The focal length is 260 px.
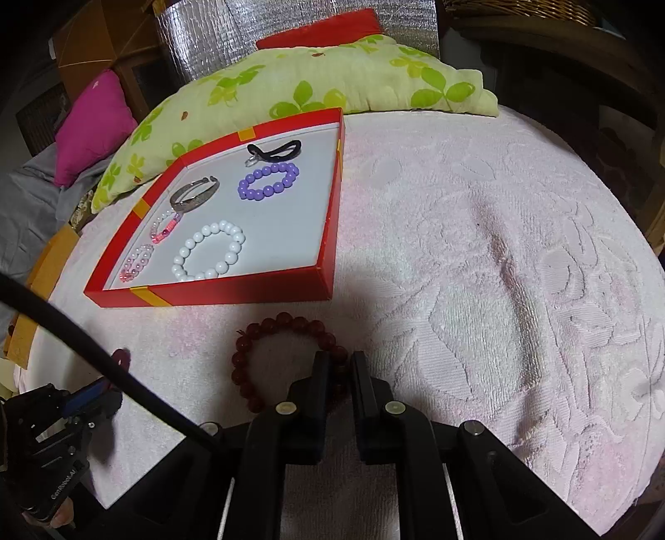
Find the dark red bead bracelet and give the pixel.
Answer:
(287, 357)

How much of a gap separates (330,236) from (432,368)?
93 mm

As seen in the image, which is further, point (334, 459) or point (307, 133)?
point (307, 133)

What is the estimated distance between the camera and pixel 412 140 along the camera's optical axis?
0.254 metres

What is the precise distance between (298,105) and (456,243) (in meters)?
0.327

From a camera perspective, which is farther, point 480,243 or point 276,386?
point 480,243

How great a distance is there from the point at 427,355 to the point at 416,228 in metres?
0.094

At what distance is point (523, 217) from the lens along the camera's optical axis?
16.5 centimetres

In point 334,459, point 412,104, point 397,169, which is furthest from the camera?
point 412,104

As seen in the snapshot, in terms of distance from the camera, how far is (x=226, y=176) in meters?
0.259

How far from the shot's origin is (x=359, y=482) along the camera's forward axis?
0.093 metres

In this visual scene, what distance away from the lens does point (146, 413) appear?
0.124 m

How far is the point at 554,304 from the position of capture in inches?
4.71

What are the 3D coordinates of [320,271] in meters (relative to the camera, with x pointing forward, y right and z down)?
(0.127, -0.008, -0.011)

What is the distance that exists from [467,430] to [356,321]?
8.4 centimetres

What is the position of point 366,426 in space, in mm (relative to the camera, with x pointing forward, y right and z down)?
(72, 9, 42)

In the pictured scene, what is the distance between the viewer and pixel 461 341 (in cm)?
12.1

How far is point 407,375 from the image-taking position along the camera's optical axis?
11.7 centimetres
